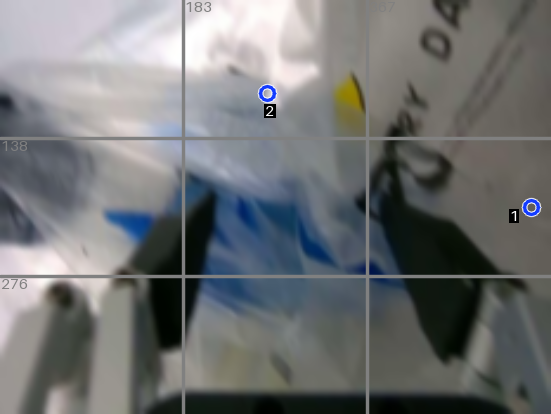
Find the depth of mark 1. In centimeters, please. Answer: Roughly 19.0cm.
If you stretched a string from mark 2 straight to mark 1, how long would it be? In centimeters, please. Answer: Roughly 18.7cm.
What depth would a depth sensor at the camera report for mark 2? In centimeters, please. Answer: Roughly 17.4cm.
